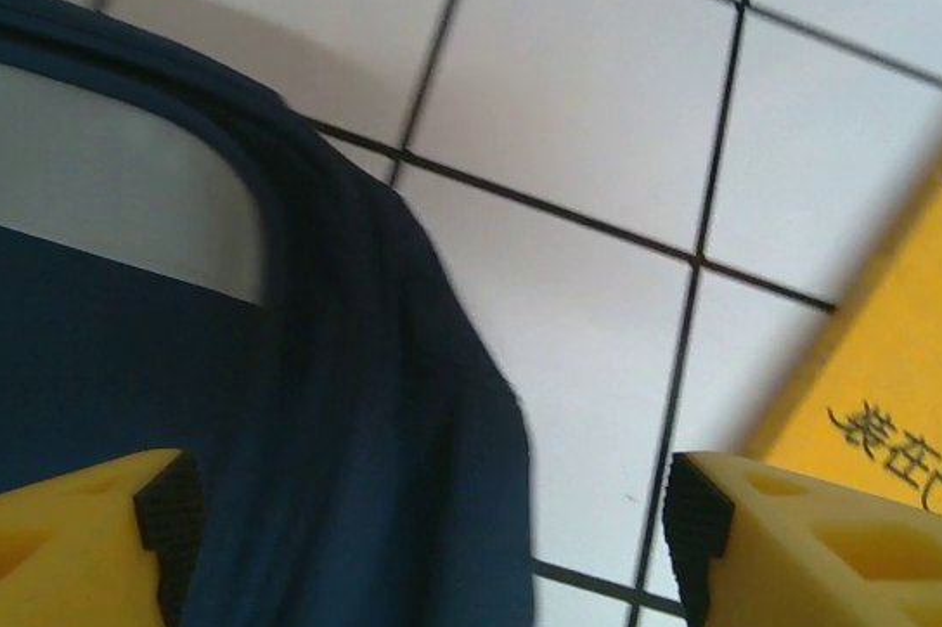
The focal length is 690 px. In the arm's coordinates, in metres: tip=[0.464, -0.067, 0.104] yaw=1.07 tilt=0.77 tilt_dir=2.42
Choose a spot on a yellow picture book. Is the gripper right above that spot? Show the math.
Yellow picture book: at (878, 413)
Where the gripper would land: (355, 462)
Gap right in the image ≈ 0.152 m
Gap up in the image ≈ 0.012 m
Image right, in the arm's axes = (cos(yaw), sin(yaw)) = (cos(1.07), sin(1.07)) = (0.480, 0.877)
Image up, in the arm's axes = (-sin(yaw), cos(yaw)) = (-0.877, 0.480)
Move = gap right × image right + gap up × image up = 0.152 × (0.480, 0.877) + 0.012 × (-0.877, 0.480) = (0.062, 0.139) m
New position = tip + move = (0.464, -0.067) + (0.062, 0.139) = (0.526, 0.072) m
Distance to move = √(0.062² + 0.139²) = 0.152 m
Lined up (within 0.02 m)? 0.152 ≥ 0.02, so no
